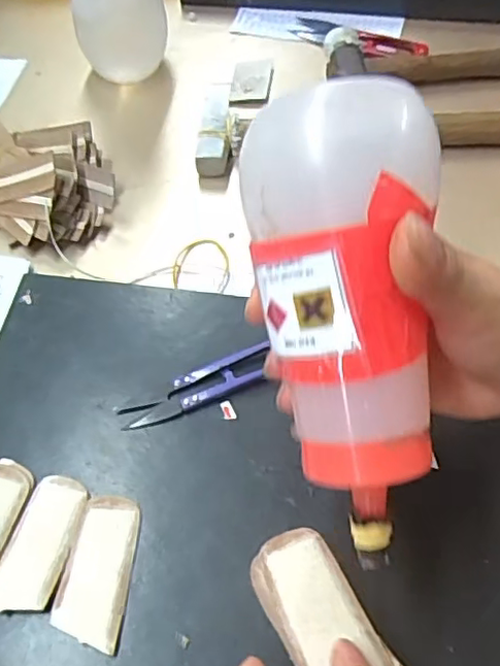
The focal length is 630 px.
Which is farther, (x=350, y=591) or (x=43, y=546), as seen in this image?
(x=43, y=546)

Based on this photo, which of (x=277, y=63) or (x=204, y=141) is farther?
(x=277, y=63)

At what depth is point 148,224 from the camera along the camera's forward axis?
44.7 cm

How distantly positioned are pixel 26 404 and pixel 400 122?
24.2 centimetres

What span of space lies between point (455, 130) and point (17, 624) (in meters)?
0.423

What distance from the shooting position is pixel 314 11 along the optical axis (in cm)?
57.2

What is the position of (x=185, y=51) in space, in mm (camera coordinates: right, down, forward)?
(-56, -237, 556)

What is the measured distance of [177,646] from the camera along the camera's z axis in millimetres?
268

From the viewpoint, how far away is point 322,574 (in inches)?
9.94

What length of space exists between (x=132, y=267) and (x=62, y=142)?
0.101 m

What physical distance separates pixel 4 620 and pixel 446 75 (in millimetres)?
486

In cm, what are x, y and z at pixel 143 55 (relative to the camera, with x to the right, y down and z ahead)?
(-8.7, -22.5, 53.4)

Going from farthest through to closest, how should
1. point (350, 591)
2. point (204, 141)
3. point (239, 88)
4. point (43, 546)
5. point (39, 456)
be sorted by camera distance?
point (239, 88) → point (204, 141) → point (39, 456) → point (43, 546) → point (350, 591)

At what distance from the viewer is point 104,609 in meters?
0.275

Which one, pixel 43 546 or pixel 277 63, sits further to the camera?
pixel 277 63

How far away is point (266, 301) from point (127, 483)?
147mm

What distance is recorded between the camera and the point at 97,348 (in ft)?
1.170

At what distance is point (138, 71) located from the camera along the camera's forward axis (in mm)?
542

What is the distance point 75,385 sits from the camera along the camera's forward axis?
13.60 inches

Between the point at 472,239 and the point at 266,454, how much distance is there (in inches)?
8.80

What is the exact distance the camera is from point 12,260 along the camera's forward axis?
425 millimetres

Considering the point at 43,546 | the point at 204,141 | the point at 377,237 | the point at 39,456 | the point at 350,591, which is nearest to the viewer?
the point at 377,237

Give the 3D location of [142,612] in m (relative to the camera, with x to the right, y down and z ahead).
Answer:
(-0.049, 0.128, 0.277)
